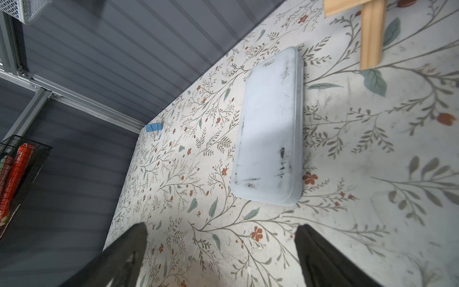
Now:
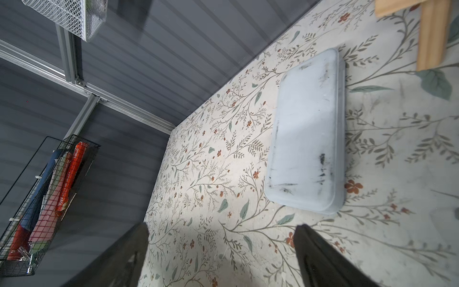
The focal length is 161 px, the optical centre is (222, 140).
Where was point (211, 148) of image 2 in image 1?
[181, 147]
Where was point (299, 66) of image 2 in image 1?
[263, 63]
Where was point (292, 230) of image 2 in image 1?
[257, 224]
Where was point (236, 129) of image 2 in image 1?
[205, 127]
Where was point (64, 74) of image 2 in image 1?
[2, 64]
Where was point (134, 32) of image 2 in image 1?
[91, 18]
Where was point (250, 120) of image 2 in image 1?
[219, 117]
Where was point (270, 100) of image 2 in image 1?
[238, 97]
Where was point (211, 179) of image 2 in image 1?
[181, 178]
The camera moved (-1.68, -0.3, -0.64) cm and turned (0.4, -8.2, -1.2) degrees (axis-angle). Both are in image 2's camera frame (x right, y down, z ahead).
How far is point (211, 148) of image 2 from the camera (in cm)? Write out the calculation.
Match in image 1: (181, 147)
Lens distortion: small
Corrected for the turn = (181, 147) rotated by (-0.4, 8.2, 1.2) degrees = (205, 147)
Disparity in x = 205 − 211 = -6 px, too small to triangulate
Estimated depth ≈ 45.1 cm
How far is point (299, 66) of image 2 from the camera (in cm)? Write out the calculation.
Match in image 1: (263, 63)
Lens distortion: small
Corrected for the turn = (263, 63) rotated by (-0.4, 8.2, 1.2) degrees = (290, 62)
Disparity in x = 290 − 299 = -9 px, too small to triangulate
Estimated depth ≈ 25.2 cm
